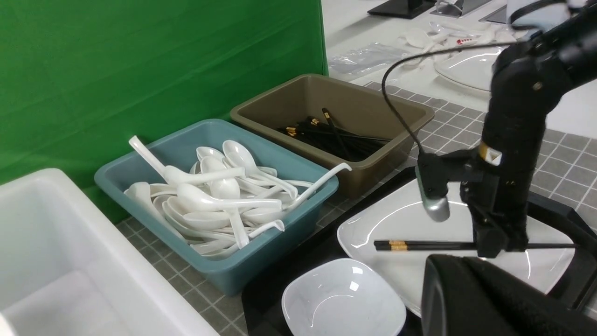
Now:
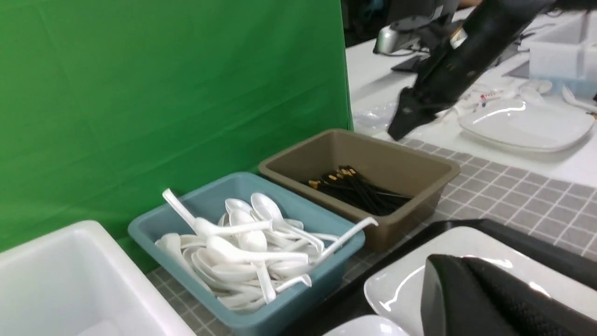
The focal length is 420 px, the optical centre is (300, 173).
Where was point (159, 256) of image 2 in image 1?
[129, 206]
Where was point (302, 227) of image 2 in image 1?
[276, 174]
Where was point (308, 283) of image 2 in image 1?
[281, 228]
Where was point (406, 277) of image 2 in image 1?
[378, 222]
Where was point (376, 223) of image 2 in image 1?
[349, 168]
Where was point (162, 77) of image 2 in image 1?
[121, 13]
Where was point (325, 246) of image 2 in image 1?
[299, 192]
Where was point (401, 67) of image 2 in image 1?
[378, 11]
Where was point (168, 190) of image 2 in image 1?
[134, 137]
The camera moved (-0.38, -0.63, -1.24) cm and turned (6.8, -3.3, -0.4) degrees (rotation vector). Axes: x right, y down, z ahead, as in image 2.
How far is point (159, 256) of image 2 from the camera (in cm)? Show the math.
In image 1: (129, 206)
Lens distortion: small
Without the rotation = (129, 206) rotated by (-6.8, 3.3, 0.4) degrees = (154, 254)
Disparity in x = 154 - 159 = -5 px, too small to triangulate
Depth ~ 58.2 cm
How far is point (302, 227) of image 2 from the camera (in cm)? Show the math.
In image 1: (276, 174)
Lens distortion: small
Without the rotation = (276, 174) rotated by (-6.8, 3.3, 0.4) degrees = (300, 224)
Disparity in y = 224 - 227 = -3 px, too small to triangulate
Depth ~ 66.8 cm
